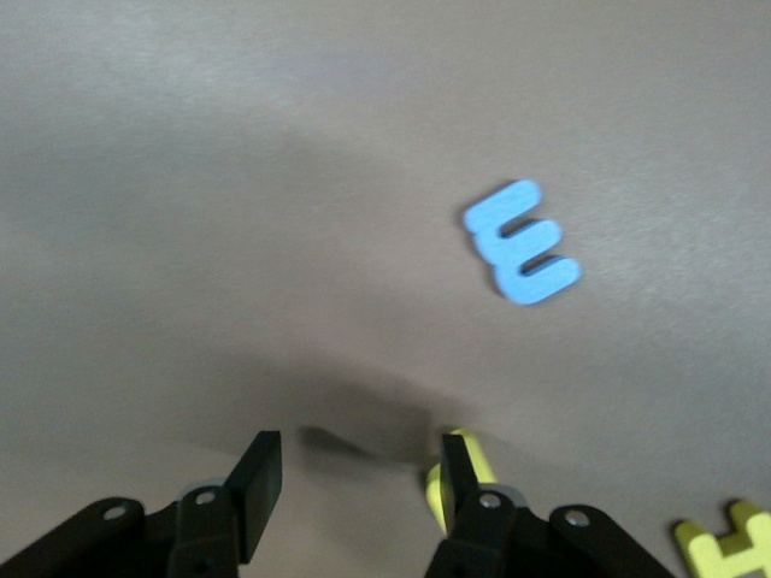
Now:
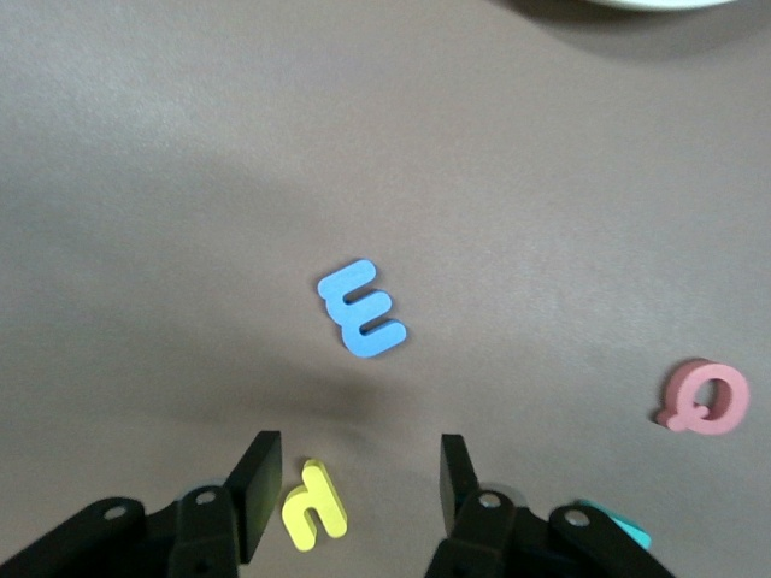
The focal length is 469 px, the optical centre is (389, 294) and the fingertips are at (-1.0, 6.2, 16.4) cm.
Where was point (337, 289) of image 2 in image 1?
[490, 220]
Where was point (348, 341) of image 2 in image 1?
[504, 284]
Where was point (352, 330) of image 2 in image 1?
[509, 270]
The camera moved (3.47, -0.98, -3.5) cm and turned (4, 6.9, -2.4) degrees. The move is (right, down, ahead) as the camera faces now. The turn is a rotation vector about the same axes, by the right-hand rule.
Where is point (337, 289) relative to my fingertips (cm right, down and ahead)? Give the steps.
Same point in image 1: (490, 220)
Lens distortion: small
Without the rotation = (490, 220) rotated by (-4, -6.9, 2.4) degrees = (434, 257)
Disparity in x = 434 - 337 = 97 px
Pixels from centre = 434 - 389 = 45 px
Depth = (focal length · move right - pixels from centre · move ahead) / disparity = (469 · 3.47 - 45 · (-3.5)) / 97 = (1627.43 - (-157.5)) / 97 = 1784.93 / 97 = 18.4 cm
Right of the camera = (x - centre x) · depth / focal length = (337 - 389) · 18.4 / 469 = -2.0 cm
Down from the camera = (y - centre y) · depth / focal length = (289 - 294) · 18.4 / 469 = -0.2 cm
Offset = (right, down, depth) - fingertips = (-2.0, -0.2, 18.4) - (-1.0, 6.2, 16.4) = (-1.0, -6.4, 2.0) cm
Between the fingers? no
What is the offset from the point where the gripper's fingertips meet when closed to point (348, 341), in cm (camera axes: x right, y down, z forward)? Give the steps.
Same point in image 1: (504, 284)
Lens distortion: small
Without the rotation = (504, 284) rotated by (-4, -6.9, 2.4) degrees = (445, 320)
Disparity in x = 445 - 348 = 97 px
Pixels from centre = 445 - 389 = 56 px
Depth = (focal length · move right - pixels from centre · move ahead) / disparity = (469 · 3.47 - 56 · (-3.5)) / 97 = (1627.43 - (-196)) / 97 = 1823.43 / 97 = 18.8 cm
Right of the camera = (x - centre x) · depth / focal length = (348 - 389) · 18.8 / 469 = -1.6 cm
Down from the camera = (y - centre y) · depth / focal length = (341 - 294) · 18.8 / 469 = 1.9 cm
Offset = (right, down, depth) - fingertips = (-1.6, 1.9, 18.8) - (-1.0, 6.2, 16.4) = (-0.6, -4.3, 2.4) cm
Between the fingers? no
